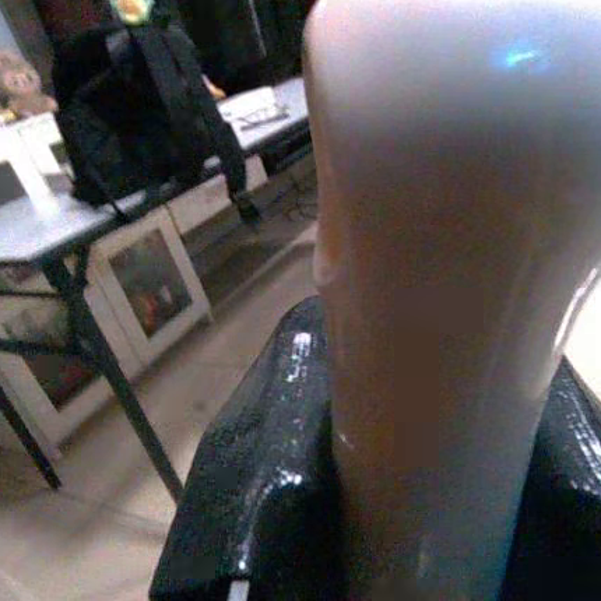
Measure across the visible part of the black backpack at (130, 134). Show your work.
Physical size ≈ 25.3 cm
Edges: (66, 148), (219, 115)
Size in the image = sqrt((219 - 66)^2 + (148 - 115)^2) = 157 px
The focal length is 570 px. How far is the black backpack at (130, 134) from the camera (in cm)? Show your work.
Depth = focal length * physical size / size in the image = 570 * 25.3 / 157 = 91.9 cm
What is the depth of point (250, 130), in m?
1.299
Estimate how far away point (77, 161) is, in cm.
92.8
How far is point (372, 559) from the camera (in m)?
0.062
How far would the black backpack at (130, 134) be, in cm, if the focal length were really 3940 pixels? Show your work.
Depth = focal length * physical size / size in the image = 3940 * 25.3 / 157 = 634.9 cm
